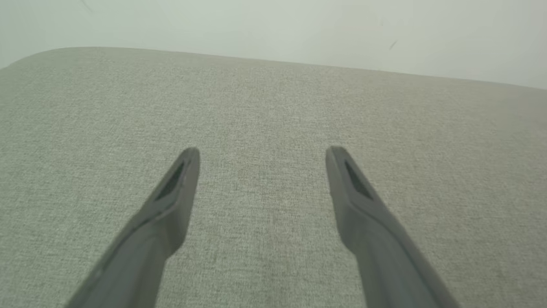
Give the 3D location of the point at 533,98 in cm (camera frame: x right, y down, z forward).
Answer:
(36.1, -7.7, 43.9)

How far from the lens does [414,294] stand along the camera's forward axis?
0.06m

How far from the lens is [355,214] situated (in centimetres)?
8.3

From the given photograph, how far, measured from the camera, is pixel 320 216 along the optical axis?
0.22 m

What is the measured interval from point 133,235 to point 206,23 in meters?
0.58

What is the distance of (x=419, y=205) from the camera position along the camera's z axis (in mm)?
237

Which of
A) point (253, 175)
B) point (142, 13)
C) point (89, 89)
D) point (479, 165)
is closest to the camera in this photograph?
point (253, 175)

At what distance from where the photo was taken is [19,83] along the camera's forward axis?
335mm

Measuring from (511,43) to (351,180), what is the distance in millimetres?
730

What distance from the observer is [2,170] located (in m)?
0.22

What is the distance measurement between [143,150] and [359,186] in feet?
0.68

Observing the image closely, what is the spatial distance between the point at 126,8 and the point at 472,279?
2.100 feet

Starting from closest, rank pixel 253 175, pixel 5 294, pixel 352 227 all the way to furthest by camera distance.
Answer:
pixel 352 227 → pixel 5 294 → pixel 253 175

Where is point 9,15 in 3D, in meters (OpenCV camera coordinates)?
(-0.499, -0.263, 0.549)

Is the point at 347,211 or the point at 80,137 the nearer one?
the point at 347,211

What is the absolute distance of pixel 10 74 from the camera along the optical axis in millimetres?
356

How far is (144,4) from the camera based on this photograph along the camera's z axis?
558 millimetres

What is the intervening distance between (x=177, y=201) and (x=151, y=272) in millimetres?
19

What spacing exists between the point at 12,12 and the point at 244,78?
517 mm

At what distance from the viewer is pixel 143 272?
0.226ft

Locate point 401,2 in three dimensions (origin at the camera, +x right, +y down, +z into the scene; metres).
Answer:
(0.235, -0.278, 0.578)

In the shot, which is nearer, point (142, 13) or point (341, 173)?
point (341, 173)

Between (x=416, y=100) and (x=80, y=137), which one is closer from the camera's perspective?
(x=80, y=137)
